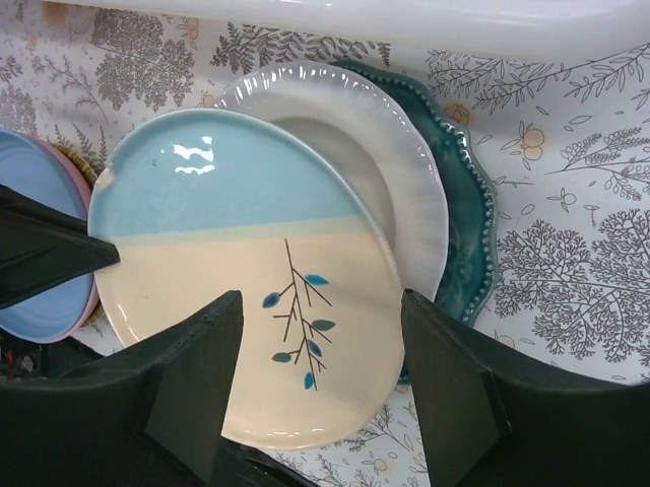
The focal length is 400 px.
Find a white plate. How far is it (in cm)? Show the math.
Position in the image: (328, 106)
Edge pixels: (267, 67), (447, 239)
Size in the image = √((447 - 267)² + (239 - 67)²) = 249 px
Actual size ≈ 12.9 cm
Depth = focal length × actual size / size in the image = 400 × 12.9 / 249 = 20.7 cm
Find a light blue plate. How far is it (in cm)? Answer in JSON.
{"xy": [30, 171], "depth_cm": 36.9}
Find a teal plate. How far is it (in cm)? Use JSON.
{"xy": [468, 278], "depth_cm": 21.1}
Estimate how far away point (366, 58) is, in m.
0.242
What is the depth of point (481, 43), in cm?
10.7
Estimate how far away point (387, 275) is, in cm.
17.7
